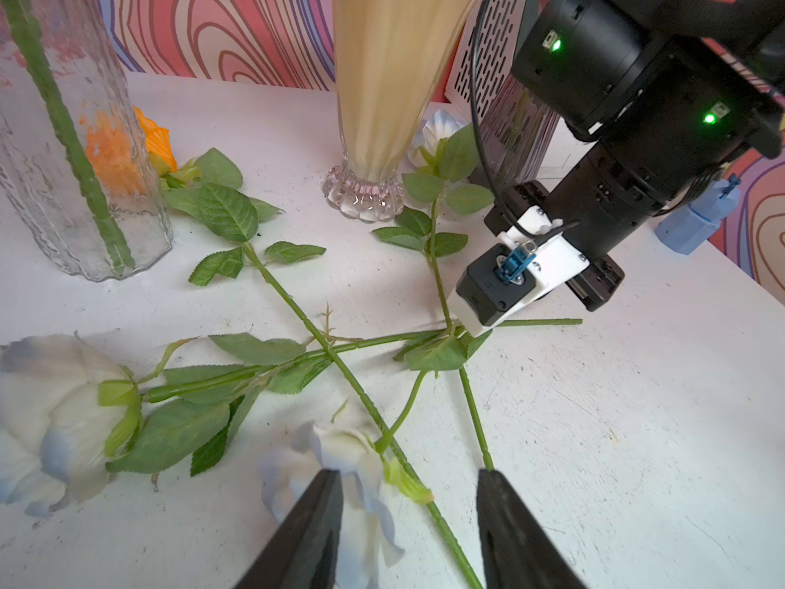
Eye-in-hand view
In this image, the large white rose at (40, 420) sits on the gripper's left.
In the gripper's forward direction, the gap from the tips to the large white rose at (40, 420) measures 4.1 cm.
